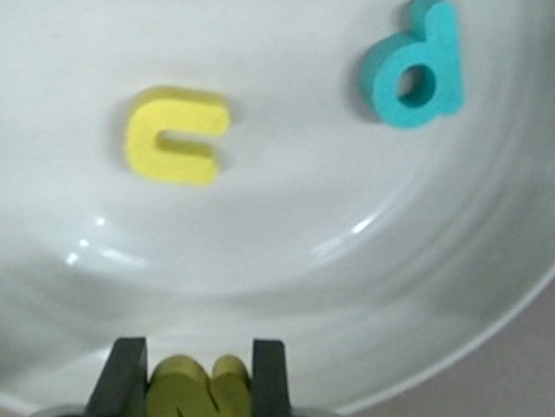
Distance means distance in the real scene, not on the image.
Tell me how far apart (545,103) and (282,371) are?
10.0 centimetres

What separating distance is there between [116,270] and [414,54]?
9.9cm

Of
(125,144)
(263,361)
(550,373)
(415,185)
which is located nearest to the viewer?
(263,361)

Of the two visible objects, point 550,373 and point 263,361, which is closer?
point 263,361

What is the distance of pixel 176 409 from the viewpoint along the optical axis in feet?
0.505

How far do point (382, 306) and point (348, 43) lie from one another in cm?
8.3

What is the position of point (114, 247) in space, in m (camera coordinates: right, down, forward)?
(-0.045, 0.010, 0.188)

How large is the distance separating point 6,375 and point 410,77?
134 mm

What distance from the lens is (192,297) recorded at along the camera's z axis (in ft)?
0.663

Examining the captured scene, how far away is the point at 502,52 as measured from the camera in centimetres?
17.6

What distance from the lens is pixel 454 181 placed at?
0.641ft

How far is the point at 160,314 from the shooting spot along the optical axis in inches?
7.96

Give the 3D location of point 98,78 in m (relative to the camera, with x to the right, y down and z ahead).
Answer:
(-0.043, -0.031, 0.161)

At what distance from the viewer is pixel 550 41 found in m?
0.173

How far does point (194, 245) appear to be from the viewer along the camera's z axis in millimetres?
193

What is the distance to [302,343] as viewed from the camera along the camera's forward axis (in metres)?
0.213

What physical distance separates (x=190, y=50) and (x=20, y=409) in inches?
4.23

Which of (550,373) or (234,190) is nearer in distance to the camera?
(234,190)

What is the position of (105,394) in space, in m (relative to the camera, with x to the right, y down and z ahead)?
(-0.034, 0.036, 0.137)

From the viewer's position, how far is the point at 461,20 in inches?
6.69

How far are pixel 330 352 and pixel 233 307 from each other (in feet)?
0.108

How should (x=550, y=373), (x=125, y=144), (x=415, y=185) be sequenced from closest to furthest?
1. (x=125, y=144)
2. (x=415, y=185)
3. (x=550, y=373)

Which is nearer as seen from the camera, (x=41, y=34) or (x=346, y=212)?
(x=41, y=34)
